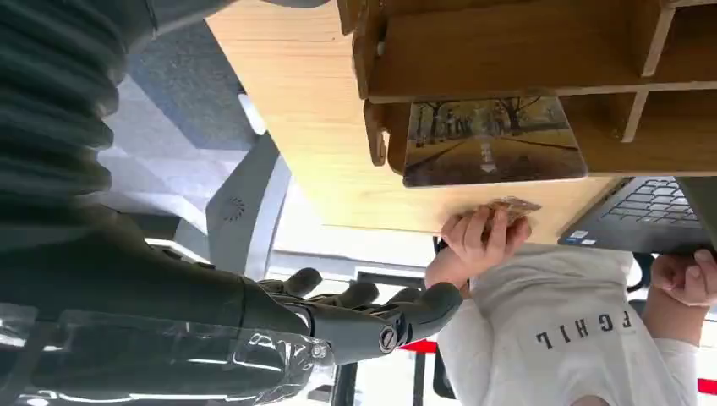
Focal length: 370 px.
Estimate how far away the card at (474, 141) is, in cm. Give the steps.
Physical size ~ 5.4 cm
Endpoints: (406, 145), (574, 136)
Size in the image = sqrt((574 - 406)**2 + (145 - 136)**2) = 168 px
Depth = focal length * physical size / size in the image = 370 * 5.4 / 168 = 11.9 cm
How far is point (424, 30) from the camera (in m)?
0.163
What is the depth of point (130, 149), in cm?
209.5
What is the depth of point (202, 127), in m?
1.786
